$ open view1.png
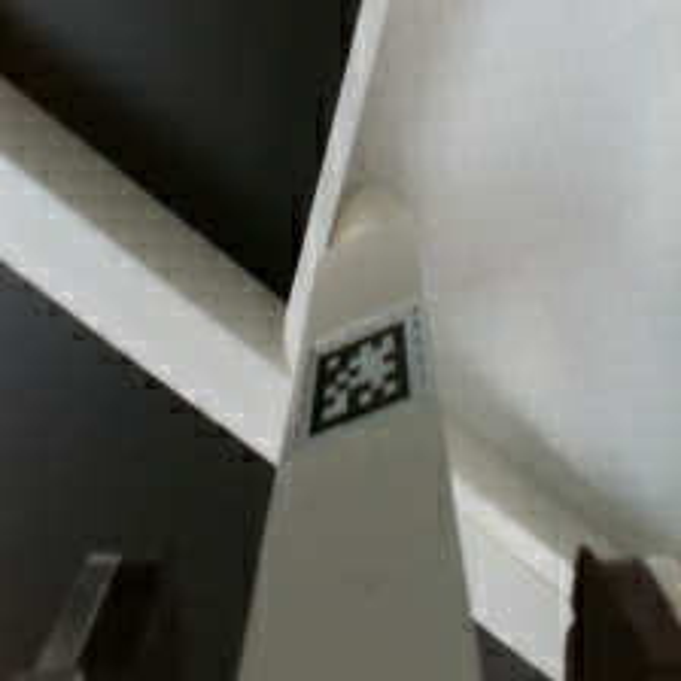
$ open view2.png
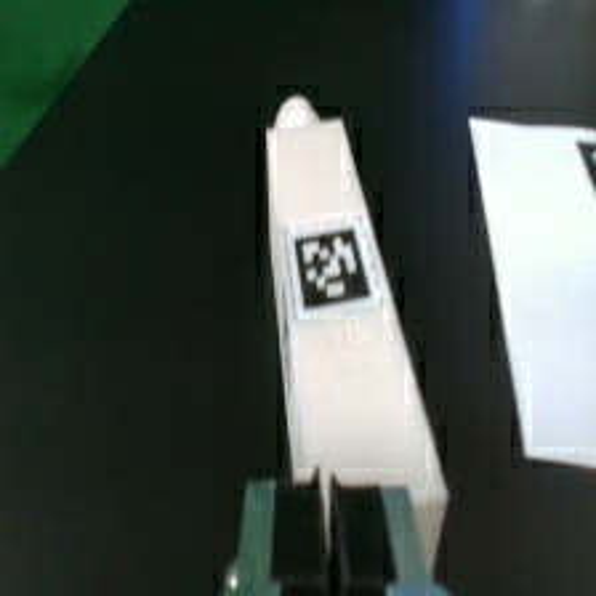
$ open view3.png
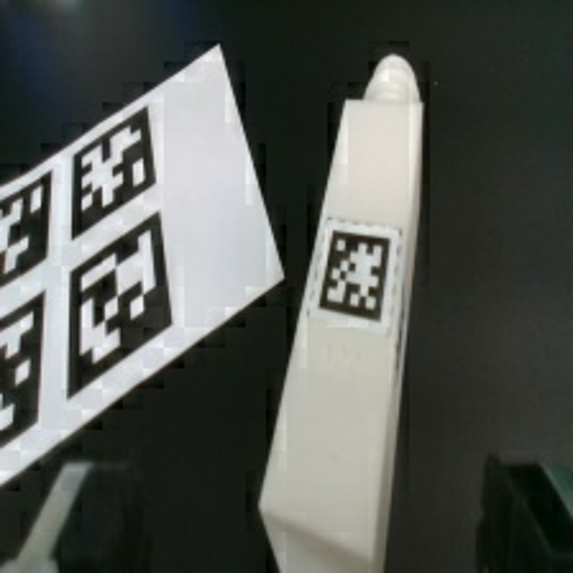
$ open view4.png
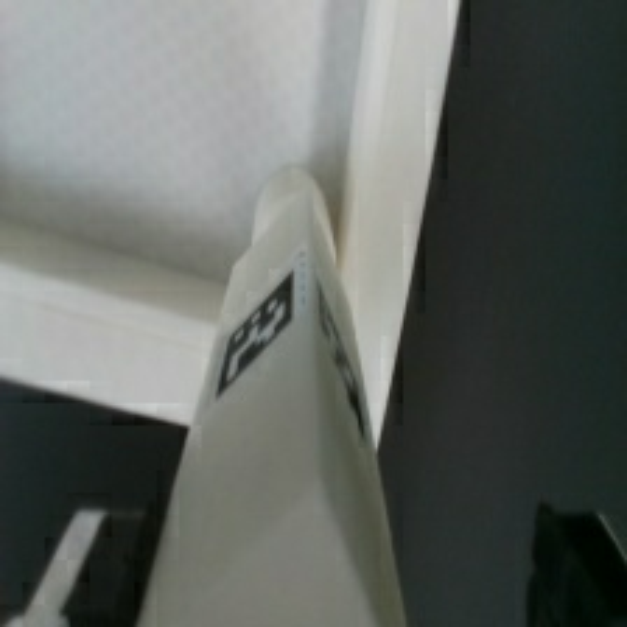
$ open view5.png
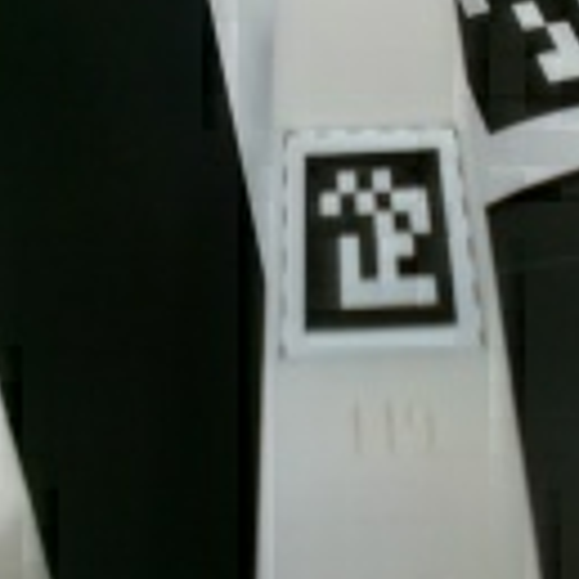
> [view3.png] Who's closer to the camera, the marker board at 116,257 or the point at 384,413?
The point at 384,413.
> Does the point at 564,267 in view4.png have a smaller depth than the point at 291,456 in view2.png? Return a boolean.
False
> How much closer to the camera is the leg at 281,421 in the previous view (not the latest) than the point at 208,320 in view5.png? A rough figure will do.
62 mm.
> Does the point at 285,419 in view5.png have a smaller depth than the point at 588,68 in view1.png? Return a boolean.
True
